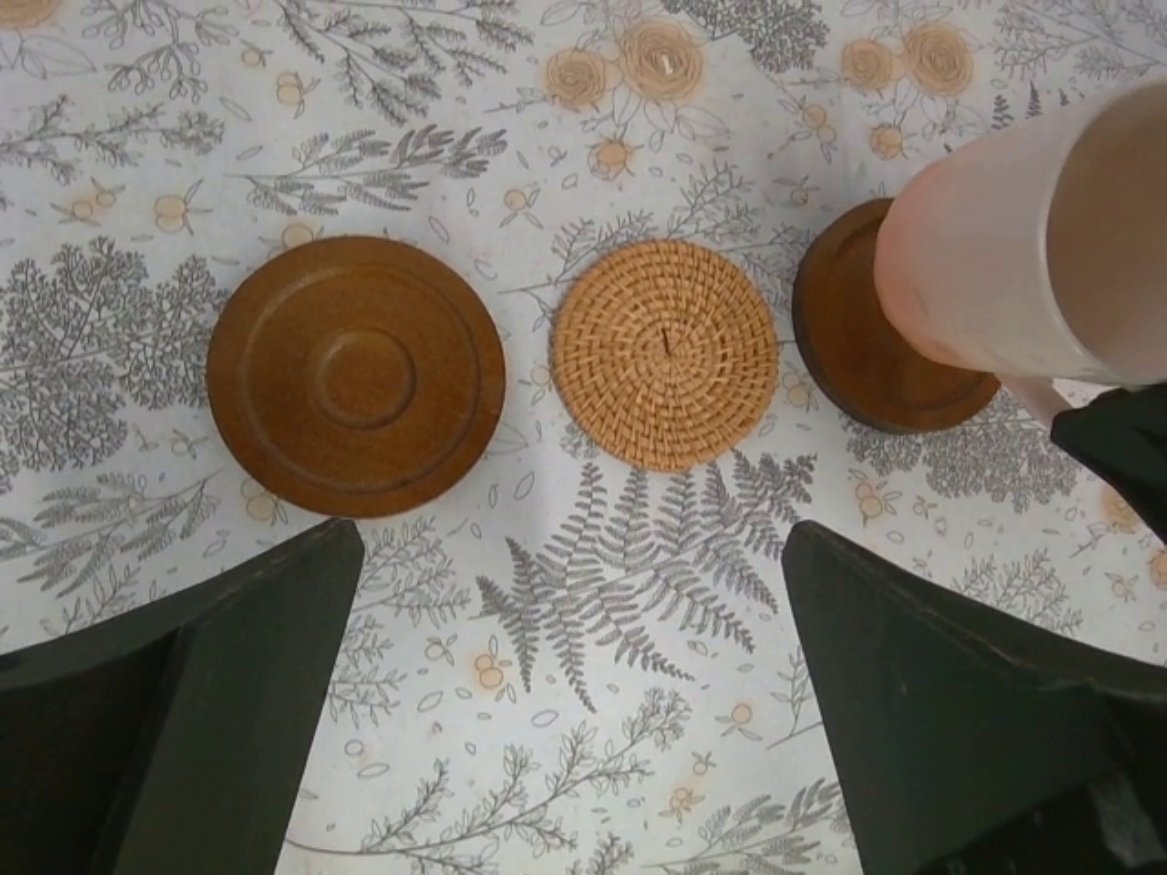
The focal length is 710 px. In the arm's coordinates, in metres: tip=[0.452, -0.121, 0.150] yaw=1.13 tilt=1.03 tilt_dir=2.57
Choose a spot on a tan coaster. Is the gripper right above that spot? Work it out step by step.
Tan coaster: at (666, 341)
Going straight down, the gripper lands at: (501, 543)
Gap right in the picture ~ 0.067 m
Gap up in the picture ~ 0.083 m
Picture right, in the arm's axes = (cos(yaw), sin(yaw)) = (cos(1.13), sin(1.13)) = (0.427, 0.904)
Picture up, in the arm's axes = (-sin(yaw), cos(yaw)) = (-0.904, 0.427)
Move = gap right * picture right + gap up * picture up = 0.067 * (0.427, 0.904) + 0.083 * (-0.904, 0.427) = (-0.046, 0.096) m
Goal = tip + move = (0.452, -0.121) + (-0.046, 0.096) = (0.406, -0.025) m
Length of the move = sqrt((-0.046)**2 + 0.096**2) = 0.106 m
Lined up (within 0.02 m)? 0.106 >= 0.02, so no
